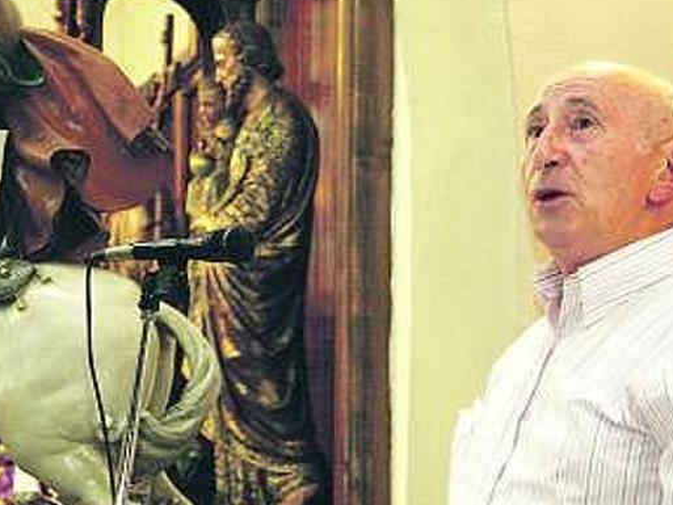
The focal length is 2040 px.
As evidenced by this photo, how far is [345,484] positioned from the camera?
6.19 meters

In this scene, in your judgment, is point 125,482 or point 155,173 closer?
point 125,482

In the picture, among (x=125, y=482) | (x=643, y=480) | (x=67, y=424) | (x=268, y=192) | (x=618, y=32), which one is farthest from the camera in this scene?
(x=268, y=192)

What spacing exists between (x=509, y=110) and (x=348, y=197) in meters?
0.65

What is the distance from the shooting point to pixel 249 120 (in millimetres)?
6847

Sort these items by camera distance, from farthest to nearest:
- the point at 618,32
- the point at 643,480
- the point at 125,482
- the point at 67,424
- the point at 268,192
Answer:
the point at 268,192 > the point at 67,424 > the point at 618,32 > the point at 125,482 > the point at 643,480

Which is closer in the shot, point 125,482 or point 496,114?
point 125,482

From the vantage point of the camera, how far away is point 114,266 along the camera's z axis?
26.2 ft

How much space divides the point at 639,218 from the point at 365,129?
12.3 feet

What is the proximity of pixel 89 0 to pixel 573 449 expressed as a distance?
17.0 feet

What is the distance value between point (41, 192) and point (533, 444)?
11.4 feet

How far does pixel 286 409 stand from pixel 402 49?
1.50 m

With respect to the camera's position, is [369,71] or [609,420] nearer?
[609,420]

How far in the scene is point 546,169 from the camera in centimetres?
245

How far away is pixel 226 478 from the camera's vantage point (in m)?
6.84

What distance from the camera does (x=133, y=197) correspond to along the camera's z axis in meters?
5.71

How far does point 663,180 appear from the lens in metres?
2.43

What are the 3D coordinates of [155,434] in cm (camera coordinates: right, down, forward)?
(-48, 49, 544)

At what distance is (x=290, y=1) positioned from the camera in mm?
7227

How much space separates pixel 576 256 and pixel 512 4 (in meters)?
2.14

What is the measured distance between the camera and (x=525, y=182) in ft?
8.34

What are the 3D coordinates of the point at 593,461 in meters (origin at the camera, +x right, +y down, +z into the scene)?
(0.29, 0.24, 2.32)

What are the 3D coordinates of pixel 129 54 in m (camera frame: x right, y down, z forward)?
(-1.04, -0.99, 10.18)
